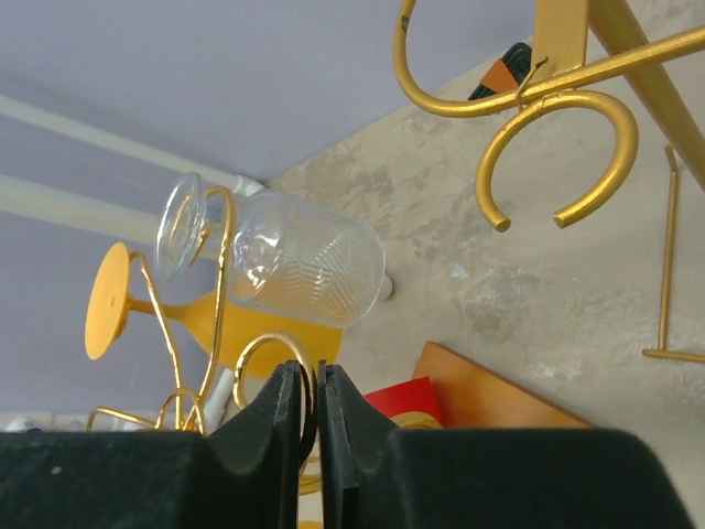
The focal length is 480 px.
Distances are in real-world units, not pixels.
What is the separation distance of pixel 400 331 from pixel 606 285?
0.220 metres

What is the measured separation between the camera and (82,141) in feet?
2.324

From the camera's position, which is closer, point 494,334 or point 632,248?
point 632,248

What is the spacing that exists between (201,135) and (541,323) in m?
0.535

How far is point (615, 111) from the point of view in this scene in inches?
3.87

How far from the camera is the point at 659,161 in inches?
15.84

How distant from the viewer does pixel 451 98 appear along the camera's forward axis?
574mm

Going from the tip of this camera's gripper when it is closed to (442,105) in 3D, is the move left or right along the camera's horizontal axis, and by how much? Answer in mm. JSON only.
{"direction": "right", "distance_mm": 37}

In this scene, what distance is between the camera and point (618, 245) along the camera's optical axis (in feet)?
1.349

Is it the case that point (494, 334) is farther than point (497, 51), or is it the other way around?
point (497, 51)

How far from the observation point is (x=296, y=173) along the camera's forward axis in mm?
770

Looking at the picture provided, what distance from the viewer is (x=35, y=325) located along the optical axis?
2.282 ft

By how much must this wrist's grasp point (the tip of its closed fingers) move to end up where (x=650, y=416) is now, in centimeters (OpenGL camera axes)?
(23.4, -8.5, -22.2)

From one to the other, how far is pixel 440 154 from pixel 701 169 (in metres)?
0.368

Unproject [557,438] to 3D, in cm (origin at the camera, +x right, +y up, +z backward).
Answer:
(1.4, -1.2, -3.5)

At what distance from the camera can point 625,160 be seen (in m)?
0.095

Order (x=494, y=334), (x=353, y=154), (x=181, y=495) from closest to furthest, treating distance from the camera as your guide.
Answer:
(x=181, y=495), (x=494, y=334), (x=353, y=154)

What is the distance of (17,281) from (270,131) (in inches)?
17.66

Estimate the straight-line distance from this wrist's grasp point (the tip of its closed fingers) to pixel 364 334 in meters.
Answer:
0.450

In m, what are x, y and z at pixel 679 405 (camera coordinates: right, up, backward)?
(0.235, -0.101, -0.358)

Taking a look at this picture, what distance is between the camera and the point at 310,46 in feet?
1.763

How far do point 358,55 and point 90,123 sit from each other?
0.398 m

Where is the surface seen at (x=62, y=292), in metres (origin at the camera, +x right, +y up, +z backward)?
(-0.466, -0.045, -0.730)

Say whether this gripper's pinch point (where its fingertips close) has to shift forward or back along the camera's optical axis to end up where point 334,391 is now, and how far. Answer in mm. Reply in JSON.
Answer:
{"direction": "back", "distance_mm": 42}

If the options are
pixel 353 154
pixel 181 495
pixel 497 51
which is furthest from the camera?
pixel 353 154

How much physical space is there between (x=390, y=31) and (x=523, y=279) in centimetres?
29.3

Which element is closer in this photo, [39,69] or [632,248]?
[632,248]
